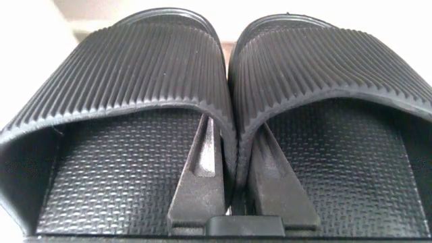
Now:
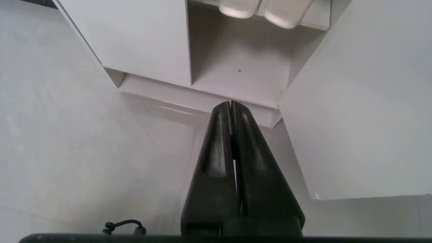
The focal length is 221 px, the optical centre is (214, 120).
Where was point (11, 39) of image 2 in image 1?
out of view
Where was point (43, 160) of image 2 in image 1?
out of view
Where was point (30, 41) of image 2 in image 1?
out of view
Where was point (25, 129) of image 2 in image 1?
out of view
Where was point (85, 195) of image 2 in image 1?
out of view
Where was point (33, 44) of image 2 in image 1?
out of view
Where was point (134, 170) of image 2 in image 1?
out of view
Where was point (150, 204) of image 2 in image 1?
out of view
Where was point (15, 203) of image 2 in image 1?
out of view
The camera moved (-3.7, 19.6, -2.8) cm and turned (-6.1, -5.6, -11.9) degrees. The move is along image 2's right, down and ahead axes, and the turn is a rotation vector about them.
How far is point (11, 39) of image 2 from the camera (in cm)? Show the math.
Match in image 1: out of view, so can't triangulate
Depth ~ 97.0 cm
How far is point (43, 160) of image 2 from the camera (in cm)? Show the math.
Match in image 1: out of view, so can't triangulate
Depth ~ 77.4 cm
